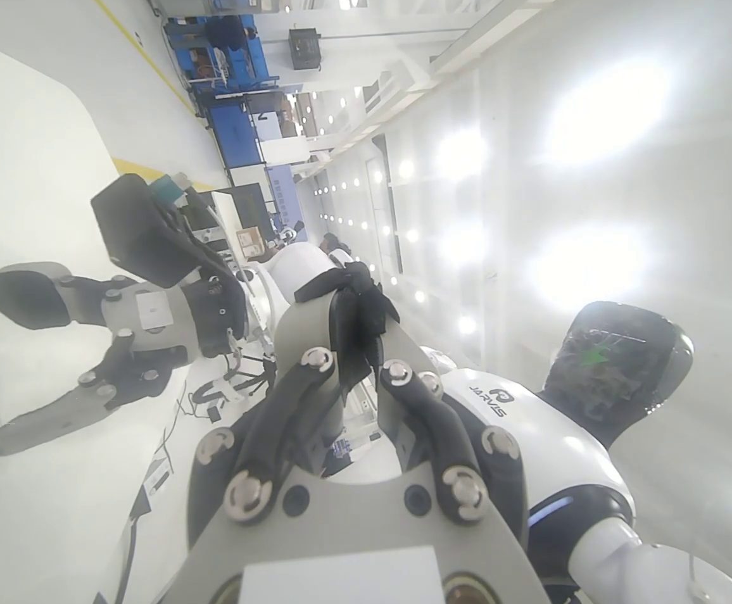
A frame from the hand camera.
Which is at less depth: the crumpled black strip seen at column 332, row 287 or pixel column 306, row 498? pixel column 306, row 498
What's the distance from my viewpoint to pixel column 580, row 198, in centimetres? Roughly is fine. About 232 cm from the camera.
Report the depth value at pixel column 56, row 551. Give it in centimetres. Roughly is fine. About 26 cm from the camera.
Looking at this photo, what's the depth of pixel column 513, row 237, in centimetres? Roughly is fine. I'd say 312 cm.
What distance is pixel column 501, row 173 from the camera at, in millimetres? The depth is 3037 mm.
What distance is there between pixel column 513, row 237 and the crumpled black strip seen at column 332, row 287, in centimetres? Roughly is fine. They're about 349 cm apart.
